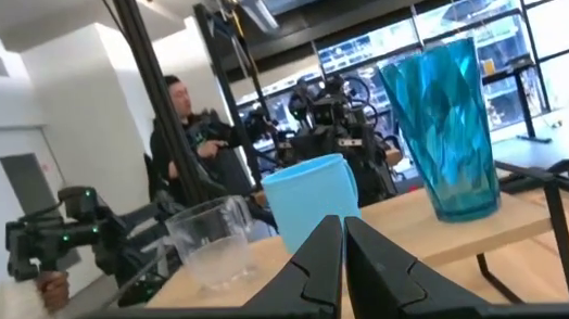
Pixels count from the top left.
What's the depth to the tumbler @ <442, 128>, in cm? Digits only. 30.8
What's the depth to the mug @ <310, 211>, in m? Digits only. 0.317
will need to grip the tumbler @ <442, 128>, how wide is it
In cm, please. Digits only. 7.3
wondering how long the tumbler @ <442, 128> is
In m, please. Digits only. 0.155
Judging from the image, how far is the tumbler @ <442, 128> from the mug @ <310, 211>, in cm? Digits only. 13.7
